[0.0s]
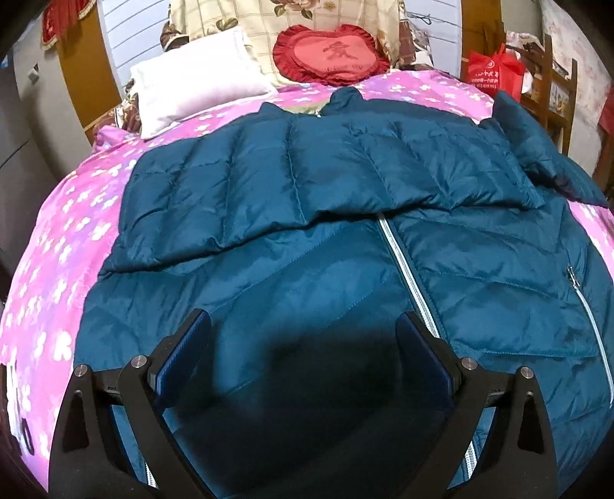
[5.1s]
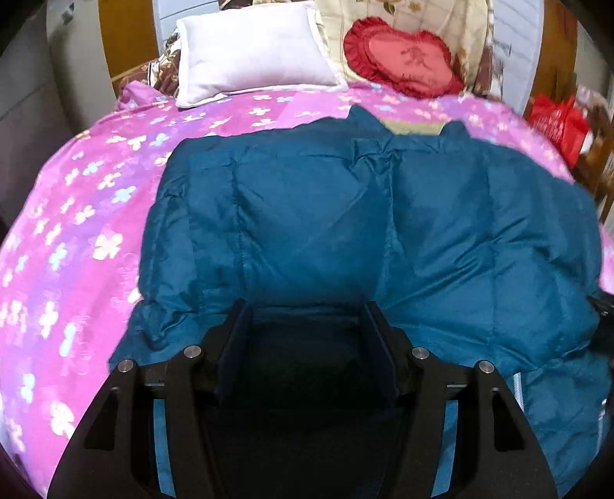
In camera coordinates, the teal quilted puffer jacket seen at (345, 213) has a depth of 11.7cm.
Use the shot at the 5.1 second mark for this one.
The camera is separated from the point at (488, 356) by 9.3cm.
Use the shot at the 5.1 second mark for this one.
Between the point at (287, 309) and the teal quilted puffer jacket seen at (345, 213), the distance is 5.6cm.
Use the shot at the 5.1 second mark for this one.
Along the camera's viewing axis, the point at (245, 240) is 12.0cm out.
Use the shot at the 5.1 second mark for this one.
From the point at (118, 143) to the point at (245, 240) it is 43.7cm.
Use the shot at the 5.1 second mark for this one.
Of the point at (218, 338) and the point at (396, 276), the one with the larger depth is the point at (396, 276).
